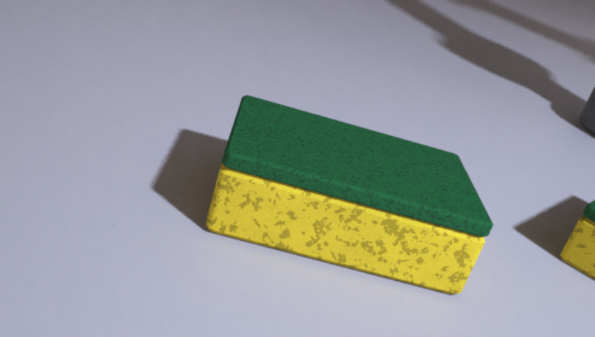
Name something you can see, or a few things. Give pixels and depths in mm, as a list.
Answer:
- sponge (348, 196): 219 mm

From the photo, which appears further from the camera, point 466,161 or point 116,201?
point 466,161

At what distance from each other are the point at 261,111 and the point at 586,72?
2.171ft

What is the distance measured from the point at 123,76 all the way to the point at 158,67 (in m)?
0.031

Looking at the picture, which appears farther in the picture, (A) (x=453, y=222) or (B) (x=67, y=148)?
(B) (x=67, y=148)

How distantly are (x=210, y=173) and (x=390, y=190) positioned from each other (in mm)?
81

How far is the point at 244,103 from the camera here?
259 mm

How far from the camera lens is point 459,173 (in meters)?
0.258

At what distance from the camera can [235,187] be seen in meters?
0.218

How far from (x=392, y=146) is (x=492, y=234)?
0.229 feet

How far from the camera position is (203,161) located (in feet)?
0.904

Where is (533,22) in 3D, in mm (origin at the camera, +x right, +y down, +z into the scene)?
(415, -257, 1137)

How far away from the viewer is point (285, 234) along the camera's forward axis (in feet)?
0.740

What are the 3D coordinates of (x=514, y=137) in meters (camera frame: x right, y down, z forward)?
(0.150, -0.022, 0.446)

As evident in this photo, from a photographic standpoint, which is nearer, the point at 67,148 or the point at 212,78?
the point at 67,148

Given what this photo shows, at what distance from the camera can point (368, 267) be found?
0.230m

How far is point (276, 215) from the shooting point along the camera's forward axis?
0.222 m

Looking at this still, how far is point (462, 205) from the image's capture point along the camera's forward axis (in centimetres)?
23.0
